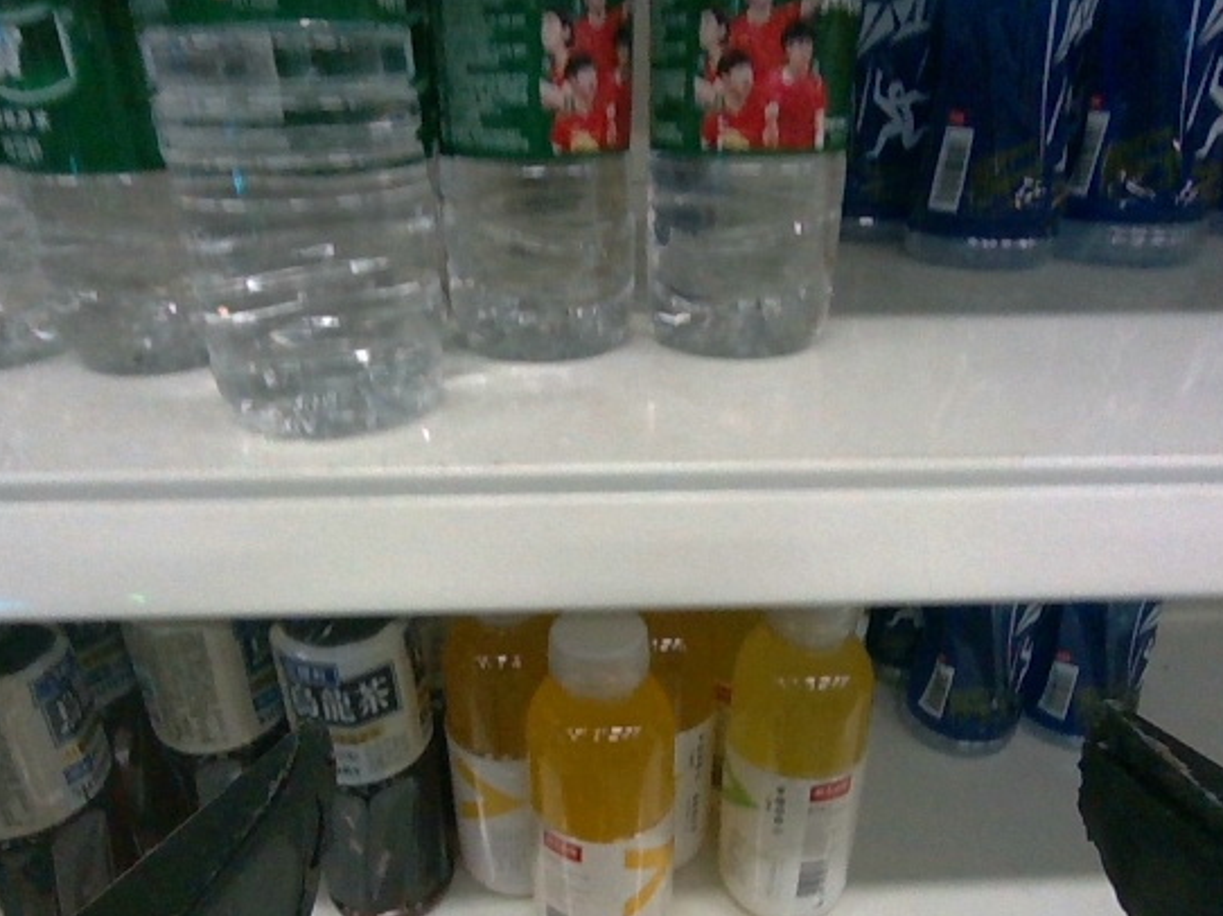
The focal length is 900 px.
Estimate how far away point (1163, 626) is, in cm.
68.4
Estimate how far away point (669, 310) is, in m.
0.301
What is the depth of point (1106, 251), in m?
0.421
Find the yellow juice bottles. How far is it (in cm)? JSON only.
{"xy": [603, 813], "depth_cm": 36.6}
